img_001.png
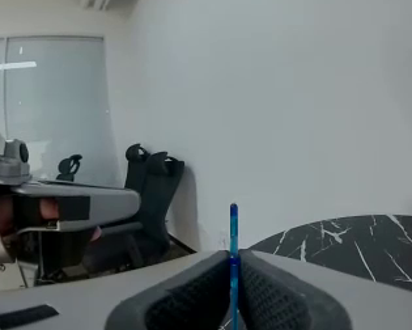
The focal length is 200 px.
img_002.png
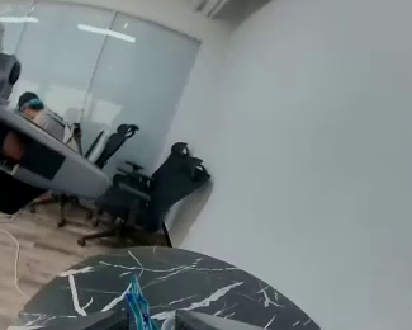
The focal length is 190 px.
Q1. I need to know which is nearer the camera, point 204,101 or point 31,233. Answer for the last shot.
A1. point 31,233

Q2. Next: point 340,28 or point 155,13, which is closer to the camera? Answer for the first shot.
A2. point 340,28

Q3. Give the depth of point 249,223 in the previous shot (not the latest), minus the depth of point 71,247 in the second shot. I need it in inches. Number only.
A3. -7

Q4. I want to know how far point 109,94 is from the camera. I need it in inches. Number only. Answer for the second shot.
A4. 91

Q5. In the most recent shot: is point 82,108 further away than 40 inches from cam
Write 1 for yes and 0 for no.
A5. 1

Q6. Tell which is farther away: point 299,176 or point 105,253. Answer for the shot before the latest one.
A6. point 105,253

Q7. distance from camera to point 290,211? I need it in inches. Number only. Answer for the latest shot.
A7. 34

